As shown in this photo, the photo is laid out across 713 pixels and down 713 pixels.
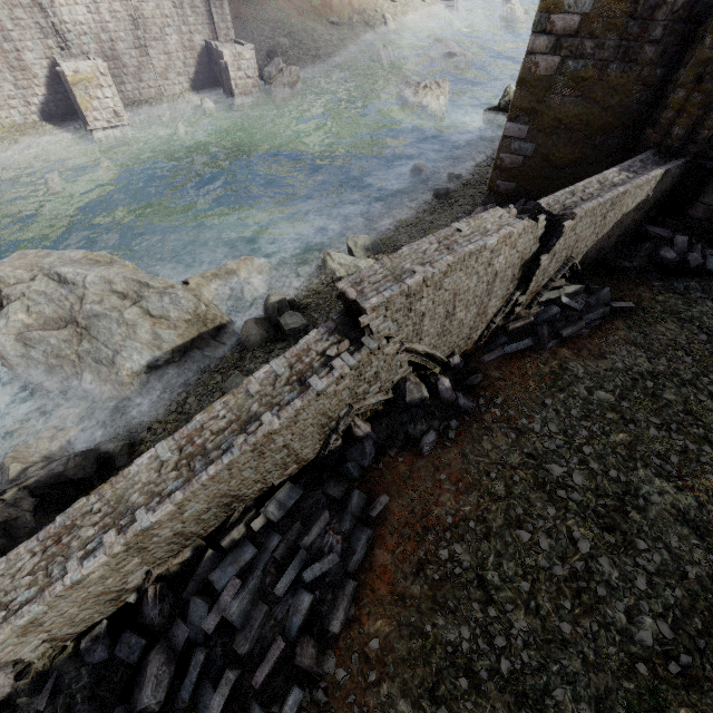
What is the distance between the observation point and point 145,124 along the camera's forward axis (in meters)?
23.5

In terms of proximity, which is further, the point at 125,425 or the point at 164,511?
the point at 125,425

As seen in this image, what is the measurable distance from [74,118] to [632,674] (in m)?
34.3

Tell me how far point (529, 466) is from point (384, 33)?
45.2 meters

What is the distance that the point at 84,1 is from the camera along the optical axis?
2050cm

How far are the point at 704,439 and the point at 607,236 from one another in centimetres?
512

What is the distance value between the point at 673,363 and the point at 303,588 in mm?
8807

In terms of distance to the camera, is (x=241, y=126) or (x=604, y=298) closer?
(x=604, y=298)

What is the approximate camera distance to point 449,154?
19875 mm

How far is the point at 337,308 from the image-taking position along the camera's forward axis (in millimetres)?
10750

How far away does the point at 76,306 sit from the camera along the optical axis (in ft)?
33.7

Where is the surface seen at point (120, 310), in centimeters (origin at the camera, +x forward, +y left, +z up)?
(1003, 663, 130)

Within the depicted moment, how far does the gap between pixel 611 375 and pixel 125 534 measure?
9.21 metres

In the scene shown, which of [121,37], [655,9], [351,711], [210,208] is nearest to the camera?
[351,711]

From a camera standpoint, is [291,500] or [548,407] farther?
[548,407]

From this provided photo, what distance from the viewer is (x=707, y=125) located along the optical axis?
8.64 meters

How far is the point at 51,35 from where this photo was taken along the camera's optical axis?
67.3 feet

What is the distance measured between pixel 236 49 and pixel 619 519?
102 feet

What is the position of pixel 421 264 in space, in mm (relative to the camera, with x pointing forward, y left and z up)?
(5965, -1090, 1538)

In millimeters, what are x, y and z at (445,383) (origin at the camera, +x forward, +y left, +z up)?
(7262, -1804, -556)

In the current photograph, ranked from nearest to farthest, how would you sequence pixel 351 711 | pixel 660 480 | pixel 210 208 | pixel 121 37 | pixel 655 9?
pixel 351 711 → pixel 660 480 → pixel 655 9 → pixel 210 208 → pixel 121 37

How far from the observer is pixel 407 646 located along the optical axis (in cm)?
507

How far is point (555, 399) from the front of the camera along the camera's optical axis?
291 inches
